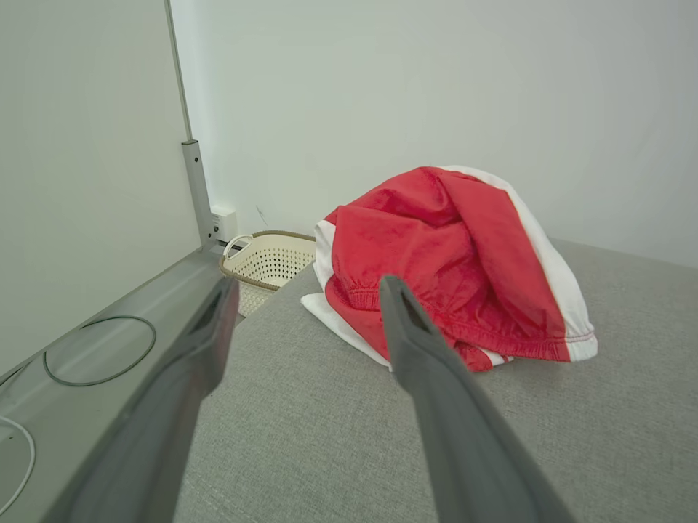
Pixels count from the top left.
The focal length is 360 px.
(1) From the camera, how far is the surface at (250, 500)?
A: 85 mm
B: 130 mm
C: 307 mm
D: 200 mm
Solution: D
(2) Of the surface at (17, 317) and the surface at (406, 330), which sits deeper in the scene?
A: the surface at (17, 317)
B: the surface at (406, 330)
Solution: A
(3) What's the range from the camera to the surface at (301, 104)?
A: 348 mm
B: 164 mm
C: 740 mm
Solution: C
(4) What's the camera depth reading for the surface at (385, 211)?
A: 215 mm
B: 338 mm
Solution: B
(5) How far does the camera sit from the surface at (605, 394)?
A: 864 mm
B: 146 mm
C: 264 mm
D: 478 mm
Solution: C
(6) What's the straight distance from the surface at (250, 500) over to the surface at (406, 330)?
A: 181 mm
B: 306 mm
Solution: A
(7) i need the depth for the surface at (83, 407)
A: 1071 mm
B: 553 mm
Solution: B
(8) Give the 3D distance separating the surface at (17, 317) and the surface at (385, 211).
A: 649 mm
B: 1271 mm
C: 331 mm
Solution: A
